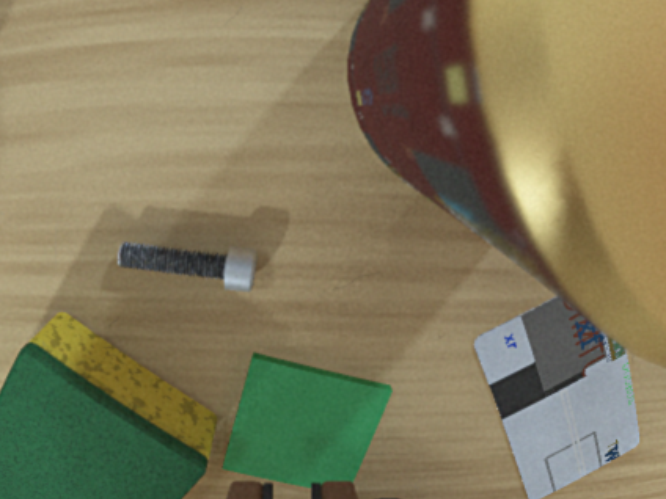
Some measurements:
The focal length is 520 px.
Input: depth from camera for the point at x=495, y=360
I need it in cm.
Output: 16.6 centimetres.
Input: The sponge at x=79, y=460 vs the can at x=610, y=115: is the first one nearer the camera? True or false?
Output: False.
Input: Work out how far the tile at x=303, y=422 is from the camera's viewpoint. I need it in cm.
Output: 16.3 centimetres.
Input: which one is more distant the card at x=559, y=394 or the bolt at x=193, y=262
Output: The card.
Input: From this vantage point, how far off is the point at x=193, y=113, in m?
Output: 0.139 metres.
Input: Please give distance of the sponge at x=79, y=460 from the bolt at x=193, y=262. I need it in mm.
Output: 70 millimetres.
